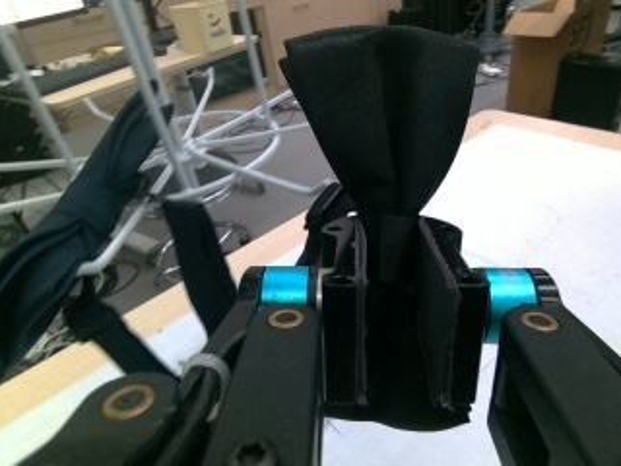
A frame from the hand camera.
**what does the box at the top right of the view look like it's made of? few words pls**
Brown cardboard

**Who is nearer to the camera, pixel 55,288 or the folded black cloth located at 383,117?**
the folded black cloth located at 383,117

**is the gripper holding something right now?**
Yes, it has a dark piece of fabric between its jaws.

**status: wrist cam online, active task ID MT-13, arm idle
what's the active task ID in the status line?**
The active task ID is MT-13.

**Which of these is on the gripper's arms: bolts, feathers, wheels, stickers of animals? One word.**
Bolts

